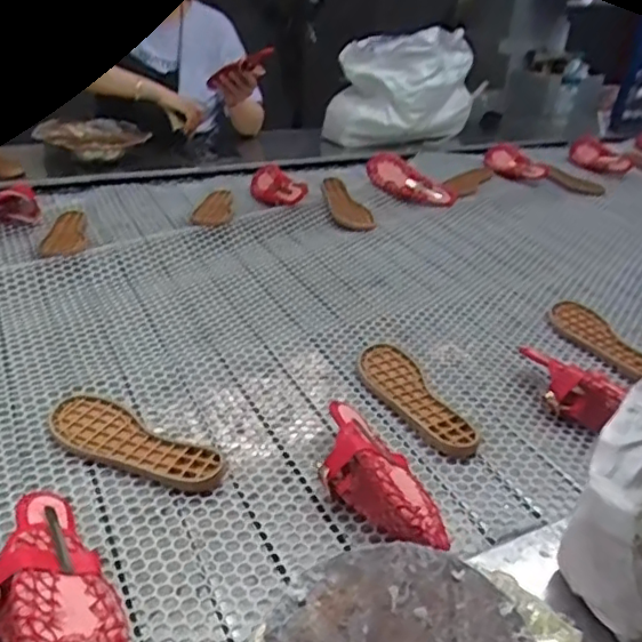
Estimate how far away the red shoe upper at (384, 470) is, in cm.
67.3
